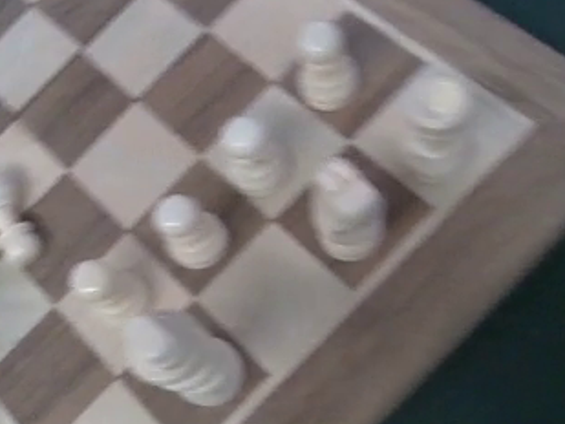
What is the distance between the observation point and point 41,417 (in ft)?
0.625

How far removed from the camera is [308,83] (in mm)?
203

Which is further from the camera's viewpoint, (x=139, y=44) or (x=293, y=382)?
(x=139, y=44)

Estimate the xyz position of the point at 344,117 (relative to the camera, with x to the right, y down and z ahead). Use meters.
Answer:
(0.017, -0.026, 0.208)

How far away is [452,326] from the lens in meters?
0.184

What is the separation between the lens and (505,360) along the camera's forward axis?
0.203 metres

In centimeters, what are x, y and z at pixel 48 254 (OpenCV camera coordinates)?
(-7.0, 1.3, 20.7)

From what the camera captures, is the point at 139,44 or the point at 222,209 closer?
the point at 222,209

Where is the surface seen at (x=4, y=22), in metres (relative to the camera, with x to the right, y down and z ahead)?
(-0.096, -0.066, 0.240)

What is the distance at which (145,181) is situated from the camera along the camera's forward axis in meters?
0.210

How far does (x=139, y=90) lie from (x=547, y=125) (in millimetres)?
115

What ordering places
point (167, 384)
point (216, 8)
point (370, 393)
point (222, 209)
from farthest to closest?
1. point (216, 8)
2. point (222, 209)
3. point (370, 393)
4. point (167, 384)

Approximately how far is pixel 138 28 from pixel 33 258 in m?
0.082

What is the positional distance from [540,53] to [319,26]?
0.203 ft

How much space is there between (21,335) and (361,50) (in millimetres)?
129

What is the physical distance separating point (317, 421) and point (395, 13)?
0.117m

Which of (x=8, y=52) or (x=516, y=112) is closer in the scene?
(x=516, y=112)

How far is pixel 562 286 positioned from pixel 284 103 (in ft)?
0.301

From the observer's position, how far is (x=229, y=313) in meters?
0.193

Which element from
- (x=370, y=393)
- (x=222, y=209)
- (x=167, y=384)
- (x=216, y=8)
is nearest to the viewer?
(x=167, y=384)

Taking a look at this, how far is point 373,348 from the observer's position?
7.28 inches

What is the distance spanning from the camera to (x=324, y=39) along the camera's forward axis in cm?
18.6

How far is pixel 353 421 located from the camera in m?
0.179
